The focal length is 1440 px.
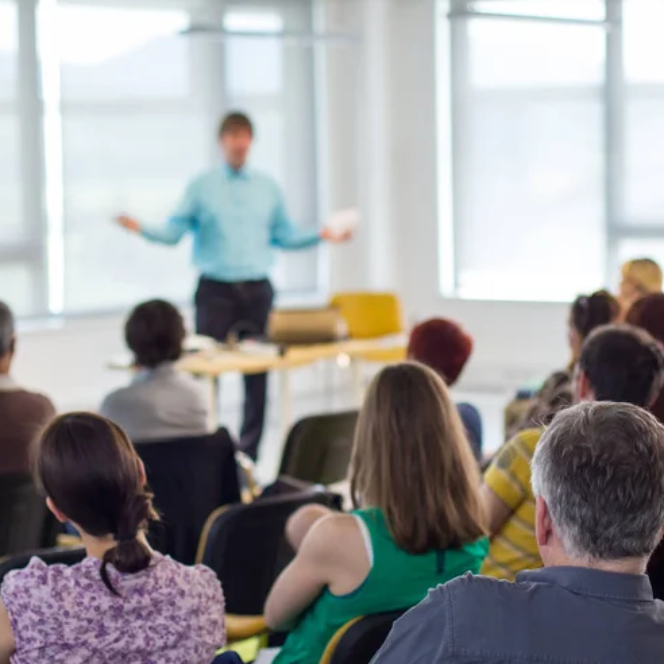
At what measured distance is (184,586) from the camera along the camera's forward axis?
7.95 feet

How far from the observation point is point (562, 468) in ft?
5.74

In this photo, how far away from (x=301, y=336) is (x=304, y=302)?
368cm

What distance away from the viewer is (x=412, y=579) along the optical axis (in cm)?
272

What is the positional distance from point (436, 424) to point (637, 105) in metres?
7.66

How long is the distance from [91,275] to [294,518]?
6.57 metres

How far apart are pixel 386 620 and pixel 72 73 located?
729cm

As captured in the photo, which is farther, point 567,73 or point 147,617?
point 567,73

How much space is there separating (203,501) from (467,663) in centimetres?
237

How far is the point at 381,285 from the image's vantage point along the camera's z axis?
35.3 ft

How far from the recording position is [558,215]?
10424 mm

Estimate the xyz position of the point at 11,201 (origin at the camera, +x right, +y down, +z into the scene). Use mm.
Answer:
(-2004, -814, 9042)

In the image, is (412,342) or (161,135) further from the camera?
(161,135)

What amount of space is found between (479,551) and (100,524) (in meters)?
0.76

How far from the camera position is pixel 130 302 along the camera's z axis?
9.69 metres

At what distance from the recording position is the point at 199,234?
317 inches

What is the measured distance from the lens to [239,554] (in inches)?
142

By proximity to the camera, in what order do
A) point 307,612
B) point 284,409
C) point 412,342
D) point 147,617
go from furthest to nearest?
point 284,409 → point 412,342 → point 307,612 → point 147,617

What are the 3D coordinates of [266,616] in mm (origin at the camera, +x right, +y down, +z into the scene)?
(-130, 563, 2852)

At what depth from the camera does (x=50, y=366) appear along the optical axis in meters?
9.13

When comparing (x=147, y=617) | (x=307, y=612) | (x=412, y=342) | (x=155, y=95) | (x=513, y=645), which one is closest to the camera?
(x=513, y=645)

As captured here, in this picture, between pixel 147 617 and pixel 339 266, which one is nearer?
pixel 147 617

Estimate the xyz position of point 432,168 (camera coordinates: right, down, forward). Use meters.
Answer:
(0.75, -1.22, 10.77)
